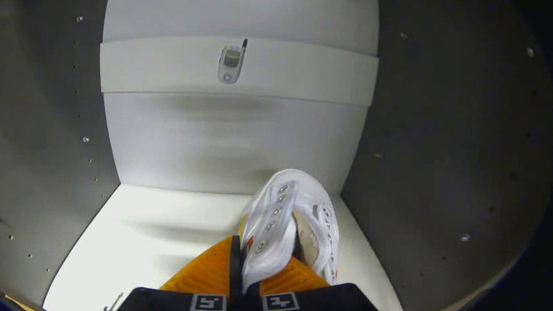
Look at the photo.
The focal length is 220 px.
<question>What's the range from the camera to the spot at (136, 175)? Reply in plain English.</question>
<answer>Measured from the camera, the spot at (136, 175) is 26.9 centimeters away.</answer>
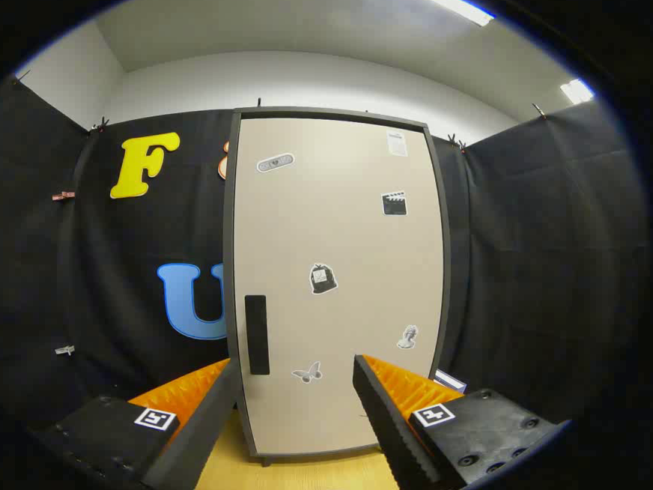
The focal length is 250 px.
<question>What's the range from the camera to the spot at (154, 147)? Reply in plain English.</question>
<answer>Measured from the camera, the spot at (154, 147) is 67.8 centimeters away.</answer>
